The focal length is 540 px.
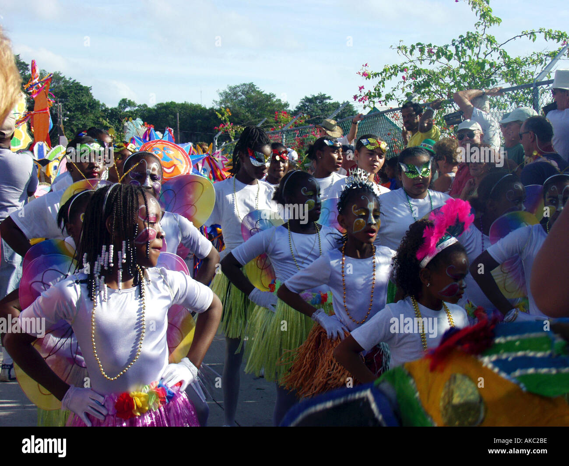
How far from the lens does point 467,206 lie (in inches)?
117

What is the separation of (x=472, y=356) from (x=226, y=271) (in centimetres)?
267

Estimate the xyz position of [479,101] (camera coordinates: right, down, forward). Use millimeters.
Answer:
(1986, -1335, 5465)

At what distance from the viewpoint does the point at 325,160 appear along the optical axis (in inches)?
206

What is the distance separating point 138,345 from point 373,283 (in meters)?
1.37

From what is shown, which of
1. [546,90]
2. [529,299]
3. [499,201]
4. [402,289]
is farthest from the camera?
[546,90]

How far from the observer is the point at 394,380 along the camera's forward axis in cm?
121

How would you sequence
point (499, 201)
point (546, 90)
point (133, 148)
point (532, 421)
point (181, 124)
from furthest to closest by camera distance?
point (181, 124) > point (133, 148) > point (546, 90) > point (499, 201) > point (532, 421)

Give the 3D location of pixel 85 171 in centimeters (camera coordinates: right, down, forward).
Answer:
(-164, -51, 444)

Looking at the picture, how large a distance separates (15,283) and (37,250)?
8.69 feet

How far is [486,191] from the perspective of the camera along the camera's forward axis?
13.2 ft

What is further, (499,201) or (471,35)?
(471,35)

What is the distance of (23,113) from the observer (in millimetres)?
8031

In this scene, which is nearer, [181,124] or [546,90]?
[546,90]

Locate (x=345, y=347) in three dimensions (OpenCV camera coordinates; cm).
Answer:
(28, 54, 252)

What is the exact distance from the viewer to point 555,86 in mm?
4625

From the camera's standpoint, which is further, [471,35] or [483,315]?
[471,35]

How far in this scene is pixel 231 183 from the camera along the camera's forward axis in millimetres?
4805

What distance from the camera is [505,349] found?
1.15 metres

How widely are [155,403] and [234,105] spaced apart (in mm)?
49381

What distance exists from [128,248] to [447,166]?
3822 mm

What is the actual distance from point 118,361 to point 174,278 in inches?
16.6

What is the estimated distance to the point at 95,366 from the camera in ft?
7.13
